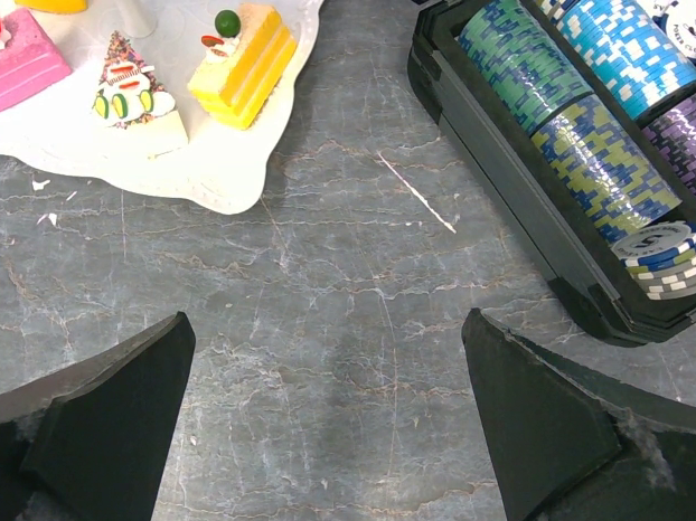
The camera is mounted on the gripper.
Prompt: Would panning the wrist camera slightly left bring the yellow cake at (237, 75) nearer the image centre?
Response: yes

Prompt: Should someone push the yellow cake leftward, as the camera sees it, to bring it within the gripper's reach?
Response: no

